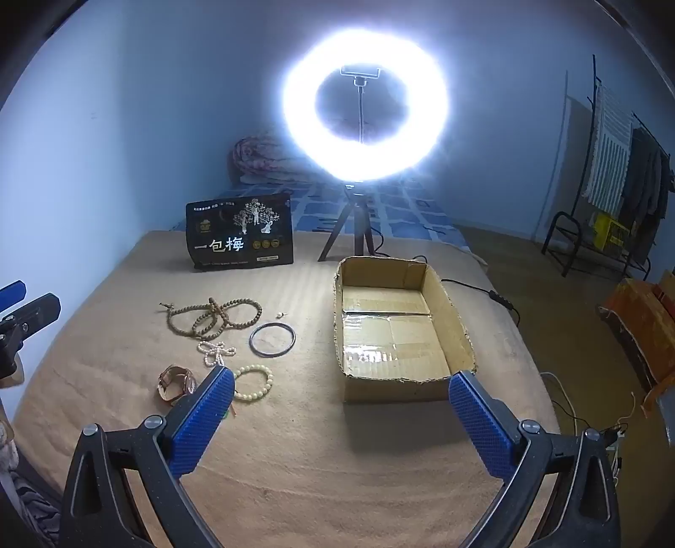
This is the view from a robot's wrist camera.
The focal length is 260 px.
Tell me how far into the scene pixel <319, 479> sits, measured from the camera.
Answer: Approximately 23.0 cm
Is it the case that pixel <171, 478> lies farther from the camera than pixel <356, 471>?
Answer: No
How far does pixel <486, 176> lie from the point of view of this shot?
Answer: Approximately 152.5 cm
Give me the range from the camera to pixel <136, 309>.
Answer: Approximately 41.7 cm
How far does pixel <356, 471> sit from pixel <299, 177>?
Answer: Approximately 122.5 cm
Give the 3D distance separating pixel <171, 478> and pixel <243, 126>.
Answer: Approximately 157.3 cm
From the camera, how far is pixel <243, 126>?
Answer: Approximately 116.8 cm
